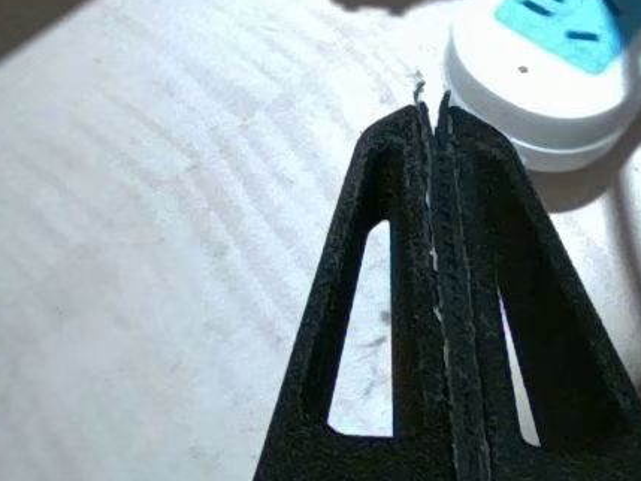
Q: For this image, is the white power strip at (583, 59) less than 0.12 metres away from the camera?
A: Nope.
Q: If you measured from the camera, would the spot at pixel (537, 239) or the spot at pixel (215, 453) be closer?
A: The spot at pixel (537, 239).
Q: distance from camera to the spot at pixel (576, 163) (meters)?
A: 0.276 metres.
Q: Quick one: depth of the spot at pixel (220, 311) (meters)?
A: 0.288 metres.
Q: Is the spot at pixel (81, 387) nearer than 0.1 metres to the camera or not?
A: Nope.
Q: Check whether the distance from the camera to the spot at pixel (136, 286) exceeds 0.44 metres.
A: Nope.
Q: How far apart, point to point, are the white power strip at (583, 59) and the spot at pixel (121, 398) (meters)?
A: 0.160 metres.
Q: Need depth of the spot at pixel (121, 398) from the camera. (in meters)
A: 0.279 metres.
